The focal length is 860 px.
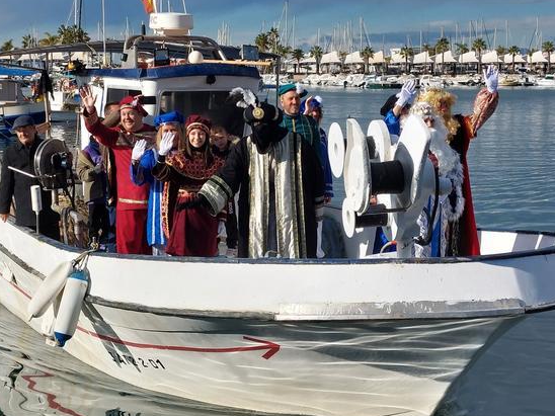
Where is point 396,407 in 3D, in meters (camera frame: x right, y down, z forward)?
(0.79, 1.32, 5.64)

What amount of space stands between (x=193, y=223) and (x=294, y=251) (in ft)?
2.56

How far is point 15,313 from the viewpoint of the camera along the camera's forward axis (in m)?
8.66

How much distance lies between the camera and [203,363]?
5.87 metres

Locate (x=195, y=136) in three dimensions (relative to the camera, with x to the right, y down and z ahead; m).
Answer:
(-0.55, -0.48, 5.83)

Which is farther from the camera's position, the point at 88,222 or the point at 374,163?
the point at 88,222

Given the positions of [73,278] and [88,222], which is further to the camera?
[88,222]

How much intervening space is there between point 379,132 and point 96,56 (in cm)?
757

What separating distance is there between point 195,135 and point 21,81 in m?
36.1

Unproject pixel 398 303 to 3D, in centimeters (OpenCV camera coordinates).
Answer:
(71, 56, 500)

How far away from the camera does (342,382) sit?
5.58 meters

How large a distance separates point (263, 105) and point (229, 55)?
4.81 metres

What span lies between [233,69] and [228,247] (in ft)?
7.41

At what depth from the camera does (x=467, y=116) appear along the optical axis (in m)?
6.21

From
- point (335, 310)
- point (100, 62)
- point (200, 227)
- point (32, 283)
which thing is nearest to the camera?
point (335, 310)

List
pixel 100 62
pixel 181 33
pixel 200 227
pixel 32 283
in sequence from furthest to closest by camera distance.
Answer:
1. pixel 100 62
2. pixel 181 33
3. pixel 32 283
4. pixel 200 227

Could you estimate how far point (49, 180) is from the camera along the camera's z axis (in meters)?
7.34

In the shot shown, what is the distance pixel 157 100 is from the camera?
8060 mm

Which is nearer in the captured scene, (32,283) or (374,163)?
(374,163)

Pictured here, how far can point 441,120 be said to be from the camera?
5520mm

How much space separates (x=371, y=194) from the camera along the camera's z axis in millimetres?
5201

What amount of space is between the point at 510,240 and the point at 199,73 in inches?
129

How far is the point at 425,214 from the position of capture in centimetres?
555
